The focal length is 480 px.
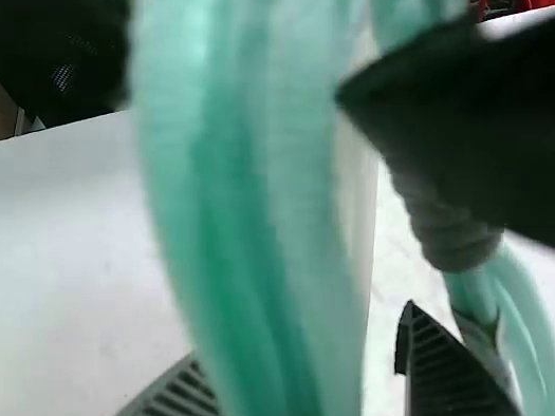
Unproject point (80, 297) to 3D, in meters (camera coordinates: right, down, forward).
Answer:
(-0.121, 0.055, 0.302)

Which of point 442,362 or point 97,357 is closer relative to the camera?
point 442,362

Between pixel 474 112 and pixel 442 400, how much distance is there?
0.055 metres

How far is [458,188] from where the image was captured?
6.9 centimetres

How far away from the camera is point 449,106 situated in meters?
0.063

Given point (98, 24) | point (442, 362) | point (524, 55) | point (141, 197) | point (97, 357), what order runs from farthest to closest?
point (98, 24) > point (141, 197) > point (97, 357) > point (442, 362) > point (524, 55)

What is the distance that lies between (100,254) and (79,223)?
0.133 feet

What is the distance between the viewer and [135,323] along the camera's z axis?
0.281 m

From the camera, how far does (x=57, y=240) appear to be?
0.342m

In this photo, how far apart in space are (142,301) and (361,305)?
13.2 cm

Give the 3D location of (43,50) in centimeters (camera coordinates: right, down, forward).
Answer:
(-24.4, -16.5, 52.3)

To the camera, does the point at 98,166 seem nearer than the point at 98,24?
Yes

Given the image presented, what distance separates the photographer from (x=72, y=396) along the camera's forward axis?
0.252m

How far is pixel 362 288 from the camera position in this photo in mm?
276

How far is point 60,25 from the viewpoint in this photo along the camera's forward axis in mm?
498

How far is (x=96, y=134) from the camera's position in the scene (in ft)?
1.428

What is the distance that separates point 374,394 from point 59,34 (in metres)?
0.469
